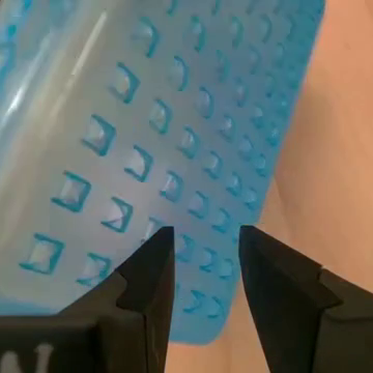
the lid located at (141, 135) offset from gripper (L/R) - Left: 24 millimetres.
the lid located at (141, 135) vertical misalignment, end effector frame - Up: 33 millimetres.
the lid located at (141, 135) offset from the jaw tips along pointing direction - 17 millimetres.
